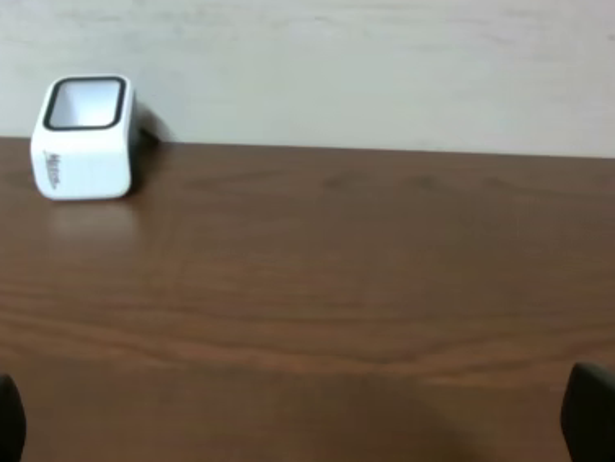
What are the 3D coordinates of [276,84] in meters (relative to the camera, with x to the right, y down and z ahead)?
(-0.034, -0.160, 0.577)

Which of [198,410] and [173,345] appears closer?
[198,410]

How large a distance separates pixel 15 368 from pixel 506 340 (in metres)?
0.310

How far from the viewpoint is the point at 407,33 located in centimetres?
54.2

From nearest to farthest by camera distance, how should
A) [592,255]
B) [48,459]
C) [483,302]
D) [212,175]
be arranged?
[48,459]
[483,302]
[592,255]
[212,175]

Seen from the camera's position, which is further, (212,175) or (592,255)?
(212,175)

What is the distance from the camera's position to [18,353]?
32.6 centimetres

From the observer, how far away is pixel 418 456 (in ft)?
0.901

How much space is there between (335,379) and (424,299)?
102 millimetres

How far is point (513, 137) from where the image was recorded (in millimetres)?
596

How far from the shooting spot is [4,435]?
83mm

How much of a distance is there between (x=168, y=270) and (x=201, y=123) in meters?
0.254

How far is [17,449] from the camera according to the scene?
8.7cm

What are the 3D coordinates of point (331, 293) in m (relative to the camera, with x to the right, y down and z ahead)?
(0.017, 0.045, 0.385)

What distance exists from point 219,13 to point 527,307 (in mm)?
404

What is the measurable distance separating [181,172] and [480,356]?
35.2cm

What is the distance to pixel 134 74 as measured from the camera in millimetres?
578

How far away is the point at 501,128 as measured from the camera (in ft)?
1.939

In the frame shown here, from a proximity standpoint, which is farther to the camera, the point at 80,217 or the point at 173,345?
the point at 80,217

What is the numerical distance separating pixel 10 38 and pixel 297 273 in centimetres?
43.1

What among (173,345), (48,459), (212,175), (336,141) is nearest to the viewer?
(48,459)

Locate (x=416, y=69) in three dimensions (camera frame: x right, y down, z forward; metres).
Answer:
(0.114, -0.170, 0.561)

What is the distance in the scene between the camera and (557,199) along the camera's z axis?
513mm
